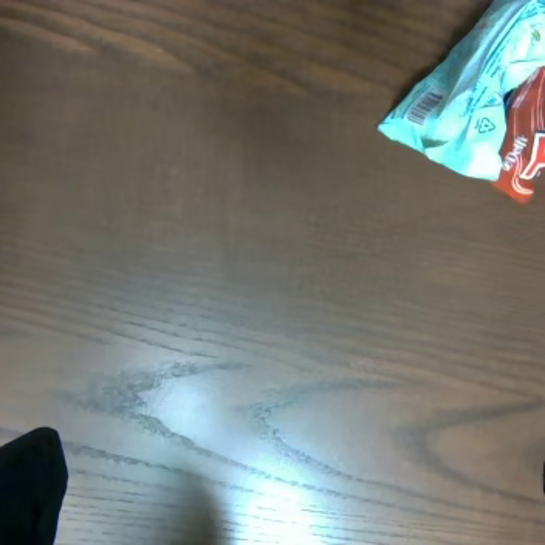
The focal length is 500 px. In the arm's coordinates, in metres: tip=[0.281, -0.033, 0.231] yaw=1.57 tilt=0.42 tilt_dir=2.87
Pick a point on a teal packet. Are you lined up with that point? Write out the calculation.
Teal packet: at (446, 121)
Spot straight below the gripper: (259, 311)
Gap right in the image ~ 0.107 m
Gap up in the image ~ 0.116 m
Image right, in the arm's axes = (cos(yaw), sin(yaw)) = (cos(1.57), sin(1.57)) = (0.001, 1.000)
Image up, in the arm's axes = (-sin(yaw), cos(yaw)) = (-1.000, 0.001)
Move = gap right * image right + gap up * image up = 0.107 * (0.001, 1.000) + 0.116 * (-1.000, 0.001) = (-0.116, 0.107) m
New position = tip + move = (0.281, -0.033) + (-0.116, 0.107) = (0.165, 0.074) m
Length of the move = sqrt((-0.116)**2 + 0.107**2) = 0.158 m
Lined up (within 0.02 m)? 0.158 >= 0.02, so no
